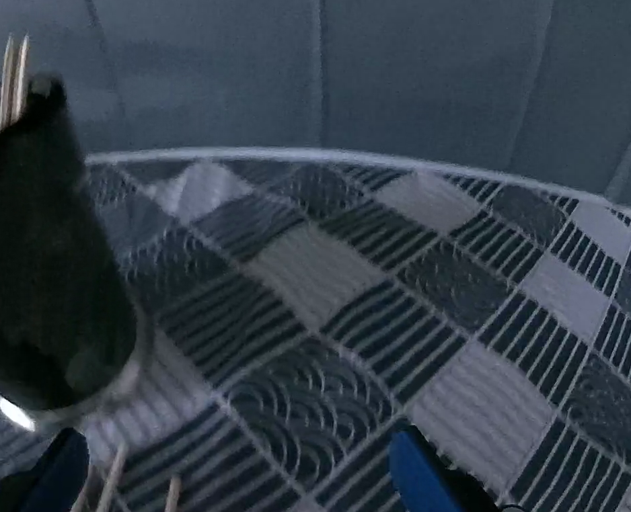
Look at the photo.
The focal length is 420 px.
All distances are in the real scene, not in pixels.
A straight line from the point at column 428, row 23 to the point at column 59, row 356 would be 0.37 m long.
The distance of the point at column 78, row 50 from the point at column 325, row 275 is about 0.33 m.
The extra depth of the point at column 78, row 50 over the point at column 64, row 326 is 0.17 m.
distance from the point at column 491, row 310 to the point at column 363, row 60 is roughly 0.23 m
Of the point at column 491, row 310 and the point at column 363, row 60, the shallower in depth is the point at column 491, row 310.
Of the point at column 428, row 23 and the point at column 59, row 356, the one farther from the camera is the point at column 428, row 23.
The point at column 325, row 275 is at a depth of 0.29 m.
